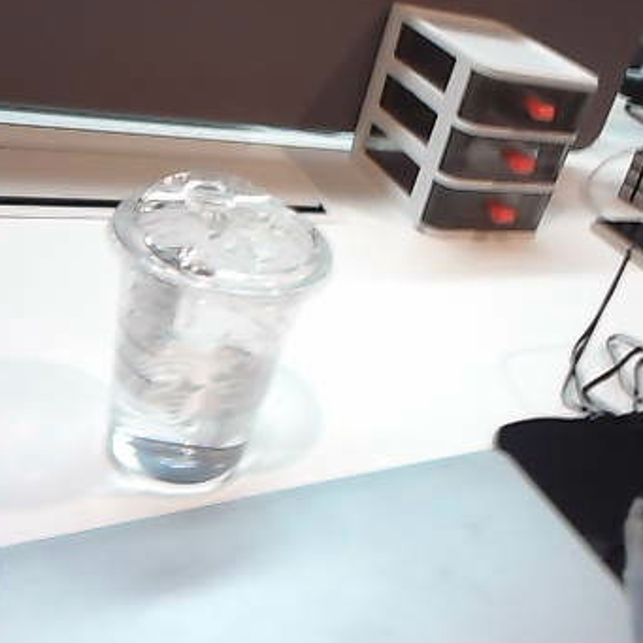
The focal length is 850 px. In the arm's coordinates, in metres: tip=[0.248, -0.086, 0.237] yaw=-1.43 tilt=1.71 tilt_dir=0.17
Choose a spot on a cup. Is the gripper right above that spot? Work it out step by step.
Cup: at (212, 332)
Going straight down, the gripper lands: below the picture
Offset right in the picture ≈ -0.036 m
Offset up in the picture ≈ 0.228 m
Picture right, in the arm's axes = (cos(yaw), sin(yaw)) = (cos(-1.43), sin(-1.43)) = (0.140, -0.990)
Picture up, in the arm's axes = (-sin(yaw), cos(yaw)) = (0.990, 0.140)
Move = offset right × picture right + offset up × picture up = -0.036 × (0.140, -0.990) + 0.228 × (0.990, 0.140) = (0.221, 0.068) m
Goal = tip + move = (0.248, -0.086) + (0.221, 0.068) = (0.469, -0.018) m
Distance to move = √(0.221² + 0.068²) = 0.231 m
Lined up (within 0.02 m)? 0.231 ≥ 0.02, so no
